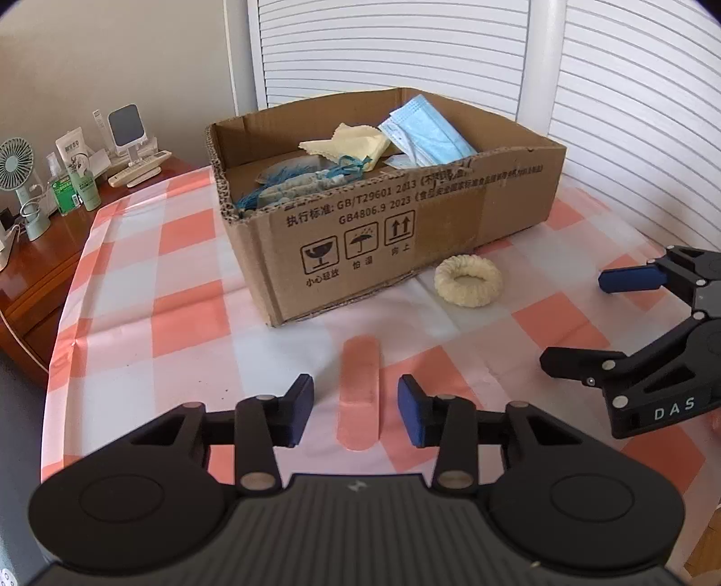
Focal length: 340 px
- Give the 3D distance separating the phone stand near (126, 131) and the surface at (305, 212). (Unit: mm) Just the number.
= 593
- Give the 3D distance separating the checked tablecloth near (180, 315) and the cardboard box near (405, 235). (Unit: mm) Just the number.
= 158
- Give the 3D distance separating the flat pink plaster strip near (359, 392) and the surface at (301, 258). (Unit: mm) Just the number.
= 74
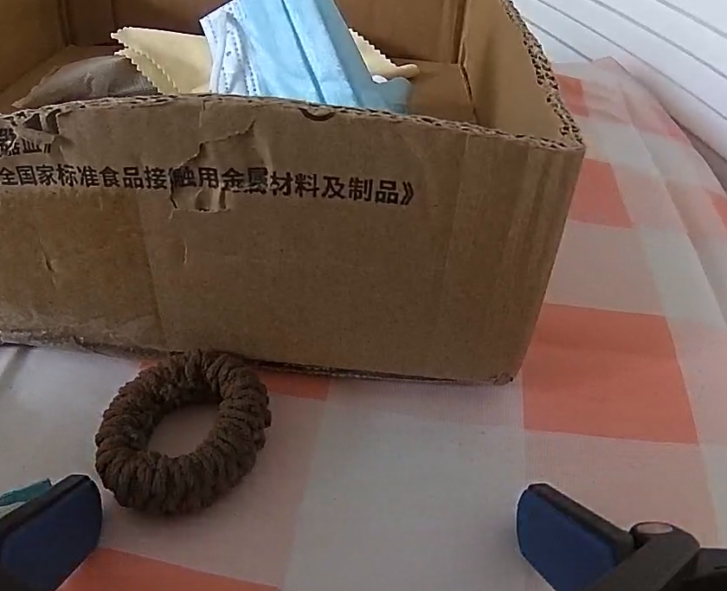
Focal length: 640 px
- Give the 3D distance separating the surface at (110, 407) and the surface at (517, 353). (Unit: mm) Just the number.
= 107
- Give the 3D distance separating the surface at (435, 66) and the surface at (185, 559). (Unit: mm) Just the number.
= 299
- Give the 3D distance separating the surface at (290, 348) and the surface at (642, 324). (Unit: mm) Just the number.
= 124
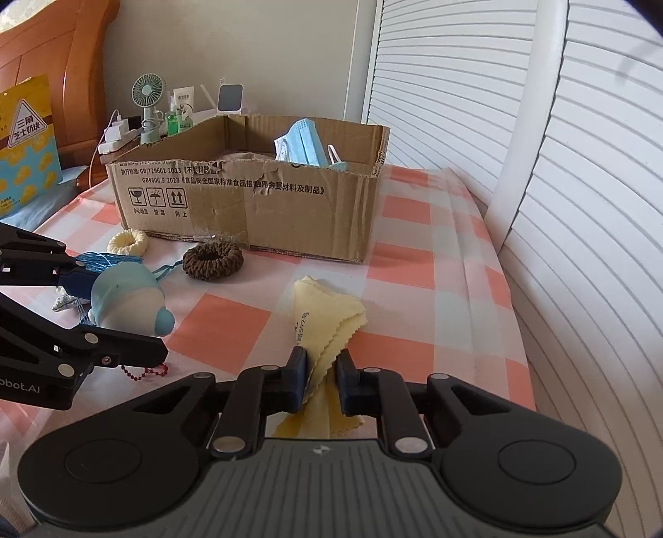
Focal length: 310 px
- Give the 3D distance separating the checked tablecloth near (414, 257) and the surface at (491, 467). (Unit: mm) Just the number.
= 239
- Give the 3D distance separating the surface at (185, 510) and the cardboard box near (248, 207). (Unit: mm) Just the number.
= 223
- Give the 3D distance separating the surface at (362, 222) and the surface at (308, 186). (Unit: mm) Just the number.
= 47
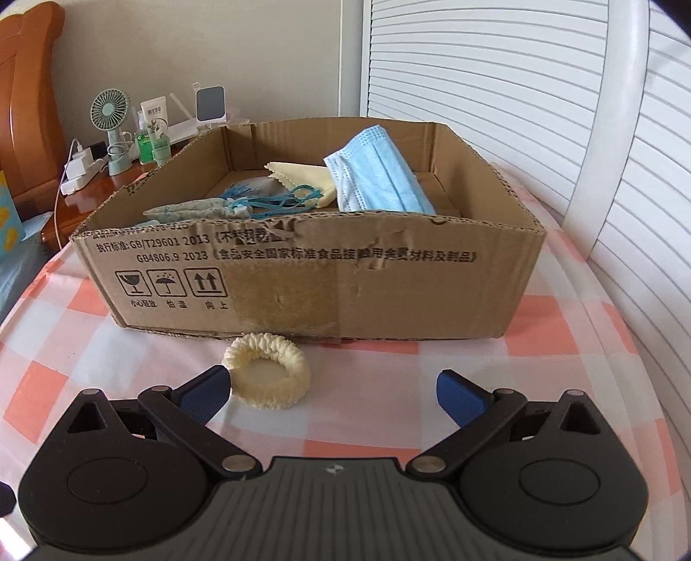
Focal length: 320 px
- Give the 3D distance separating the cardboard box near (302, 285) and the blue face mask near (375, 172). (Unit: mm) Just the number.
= 99
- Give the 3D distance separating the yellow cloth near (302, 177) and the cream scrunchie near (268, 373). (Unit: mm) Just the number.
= 184
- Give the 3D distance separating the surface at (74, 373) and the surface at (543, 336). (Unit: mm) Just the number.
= 316
